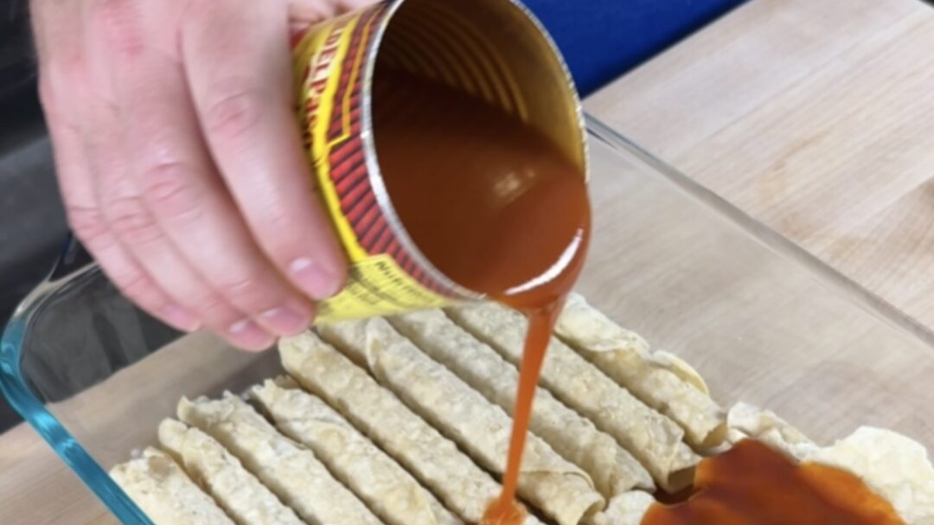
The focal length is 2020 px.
The depth of the can label at (352, 176) is 0.404 meters.
In the depth comparison of pixel (928, 240) and the metal can at (439, 52), the closer one is the metal can at (439, 52).
The distance between the camera and pixel (603, 355) comes out to 0.589 meters.
Judging by eye, pixel (706, 347) is 0.613 meters from the camera.
The scene depth at pixel (274, 129) is 0.413 meters.
